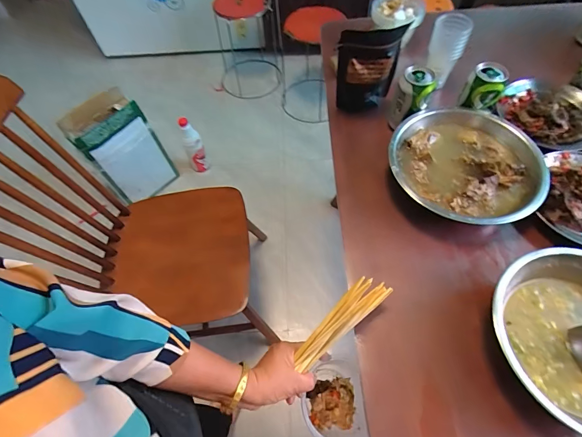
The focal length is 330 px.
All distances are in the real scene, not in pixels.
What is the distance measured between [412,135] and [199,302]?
64.2 centimetres

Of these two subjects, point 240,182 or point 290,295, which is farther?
point 240,182

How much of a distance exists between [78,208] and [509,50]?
1183 millimetres

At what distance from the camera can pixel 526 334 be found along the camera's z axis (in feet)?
1.452

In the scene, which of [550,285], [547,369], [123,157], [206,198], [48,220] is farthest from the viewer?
[123,157]

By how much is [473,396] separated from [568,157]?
0.460 metres

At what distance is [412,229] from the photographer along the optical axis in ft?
1.793

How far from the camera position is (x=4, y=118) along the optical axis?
0.656 meters

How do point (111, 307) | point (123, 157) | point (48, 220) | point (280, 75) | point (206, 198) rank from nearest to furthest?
point (111, 307) < point (48, 220) < point (206, 198) < point (123, 157) < point (280, 75)

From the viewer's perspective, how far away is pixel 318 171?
5.261ft

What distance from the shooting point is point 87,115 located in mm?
1174

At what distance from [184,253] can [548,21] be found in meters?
1.117

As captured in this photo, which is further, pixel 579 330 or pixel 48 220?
pixel 48 220

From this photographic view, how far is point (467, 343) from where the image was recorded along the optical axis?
0.462 m

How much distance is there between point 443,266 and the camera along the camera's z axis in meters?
0.515

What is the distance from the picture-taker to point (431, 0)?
1.475m

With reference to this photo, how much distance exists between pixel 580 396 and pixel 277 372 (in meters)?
0.375

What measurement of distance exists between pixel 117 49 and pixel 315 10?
146.0 centimetres

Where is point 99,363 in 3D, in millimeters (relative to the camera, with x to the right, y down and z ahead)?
(-183, 138, 312)

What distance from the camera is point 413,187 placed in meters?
0.550

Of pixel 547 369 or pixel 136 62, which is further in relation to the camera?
pixel 136 62

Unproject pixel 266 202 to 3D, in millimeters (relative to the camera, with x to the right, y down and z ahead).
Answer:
(-124, -81, 1614)

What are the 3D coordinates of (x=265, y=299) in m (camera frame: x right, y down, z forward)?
(-0.100, 0.317, 1.284)
